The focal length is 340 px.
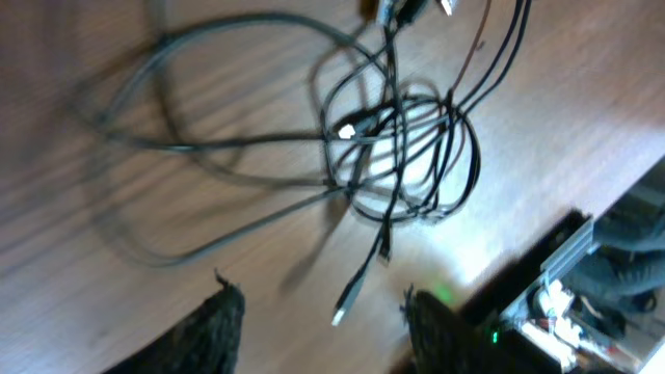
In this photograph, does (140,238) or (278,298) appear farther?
(278,298)

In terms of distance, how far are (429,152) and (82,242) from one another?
22.7 cm

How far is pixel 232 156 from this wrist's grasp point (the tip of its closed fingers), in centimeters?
11.9

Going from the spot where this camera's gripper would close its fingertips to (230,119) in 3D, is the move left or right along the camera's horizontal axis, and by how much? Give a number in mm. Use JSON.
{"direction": "left", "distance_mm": 54}

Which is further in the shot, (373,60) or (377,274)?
(377,274)

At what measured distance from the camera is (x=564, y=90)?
0.319 meters

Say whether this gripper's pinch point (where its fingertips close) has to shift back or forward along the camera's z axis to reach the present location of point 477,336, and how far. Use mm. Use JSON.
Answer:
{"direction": "back", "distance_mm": 26}

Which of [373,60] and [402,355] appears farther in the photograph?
[402,355]

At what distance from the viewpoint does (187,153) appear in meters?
0.175

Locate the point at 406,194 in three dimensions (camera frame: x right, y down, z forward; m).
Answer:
(0.057, 0.006, 0.265)

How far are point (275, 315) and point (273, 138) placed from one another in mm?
132

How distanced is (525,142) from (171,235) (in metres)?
0.309

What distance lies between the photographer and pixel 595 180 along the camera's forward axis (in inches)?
16.64

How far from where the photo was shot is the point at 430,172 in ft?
0.884

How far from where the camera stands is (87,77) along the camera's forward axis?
144 mm

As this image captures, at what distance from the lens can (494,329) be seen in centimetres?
36.5

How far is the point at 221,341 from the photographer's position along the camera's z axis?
0.074 metres

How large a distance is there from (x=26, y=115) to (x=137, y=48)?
53 mm

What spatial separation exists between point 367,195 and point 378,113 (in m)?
0.059

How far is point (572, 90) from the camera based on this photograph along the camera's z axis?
325mm

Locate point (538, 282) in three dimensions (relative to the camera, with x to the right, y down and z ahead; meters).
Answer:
(0.237, 0.109, 0.386)

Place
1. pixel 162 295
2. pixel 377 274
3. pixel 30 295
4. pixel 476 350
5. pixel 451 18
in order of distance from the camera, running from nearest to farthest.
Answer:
pixel 476 350
pixel 30 295
pixel 162 295
pixel 451 18
pixel 377 274

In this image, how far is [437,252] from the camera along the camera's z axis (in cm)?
31.4

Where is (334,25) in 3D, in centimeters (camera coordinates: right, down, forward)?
(0.0, -9.1, 18.8)

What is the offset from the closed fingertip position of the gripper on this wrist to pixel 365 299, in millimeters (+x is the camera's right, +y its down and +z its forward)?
(28, 62, 192)

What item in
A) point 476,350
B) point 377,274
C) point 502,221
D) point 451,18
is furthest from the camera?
point 502,221
